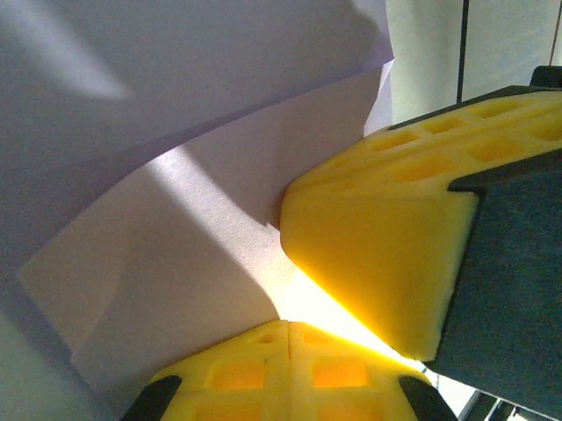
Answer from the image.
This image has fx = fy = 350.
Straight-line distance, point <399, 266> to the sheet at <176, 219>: 0.041 m.
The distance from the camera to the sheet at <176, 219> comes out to 0.065 m.
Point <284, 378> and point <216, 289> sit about 0.024 m from each other.
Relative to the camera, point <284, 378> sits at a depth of 0.064 m.
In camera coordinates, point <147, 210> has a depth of 0.061 m.
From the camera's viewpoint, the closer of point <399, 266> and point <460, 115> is point <399, 266>.
